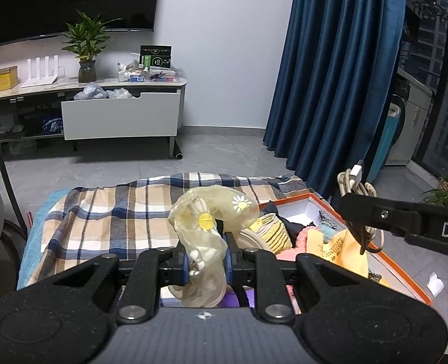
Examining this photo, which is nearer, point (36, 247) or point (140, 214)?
point (36, 247)

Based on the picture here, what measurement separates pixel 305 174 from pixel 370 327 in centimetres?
148.9

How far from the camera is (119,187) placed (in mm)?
475

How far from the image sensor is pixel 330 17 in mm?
1073

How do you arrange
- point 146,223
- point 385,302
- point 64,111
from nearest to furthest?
point 385,302
point 146,223
point 64,111

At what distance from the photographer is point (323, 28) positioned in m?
1.137

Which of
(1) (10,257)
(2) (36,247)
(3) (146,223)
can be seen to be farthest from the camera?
(1) (10,257)

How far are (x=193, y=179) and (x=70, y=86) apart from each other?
1010 mm

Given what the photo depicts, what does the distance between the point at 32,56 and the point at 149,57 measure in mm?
790

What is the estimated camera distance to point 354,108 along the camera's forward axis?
104.4 centimetres

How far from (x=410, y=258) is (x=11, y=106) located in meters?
2.364

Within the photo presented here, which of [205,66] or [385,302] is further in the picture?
[205,66]

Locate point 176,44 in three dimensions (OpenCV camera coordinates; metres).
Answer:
(-0.292, -0.895, 1.415)

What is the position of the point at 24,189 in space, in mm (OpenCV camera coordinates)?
(-1007, 38, 958)

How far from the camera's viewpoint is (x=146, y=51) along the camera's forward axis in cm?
130.5

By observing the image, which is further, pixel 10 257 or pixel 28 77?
pixel 28 77

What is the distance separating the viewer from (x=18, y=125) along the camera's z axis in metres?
1.039

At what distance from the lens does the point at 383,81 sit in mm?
843

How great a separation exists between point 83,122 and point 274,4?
1.474m

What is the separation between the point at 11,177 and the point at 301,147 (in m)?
1.741

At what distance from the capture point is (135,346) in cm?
4.5

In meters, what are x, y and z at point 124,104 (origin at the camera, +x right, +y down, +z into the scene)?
(-0.474, -0.375, 1.088)

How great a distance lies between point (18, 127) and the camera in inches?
41.14
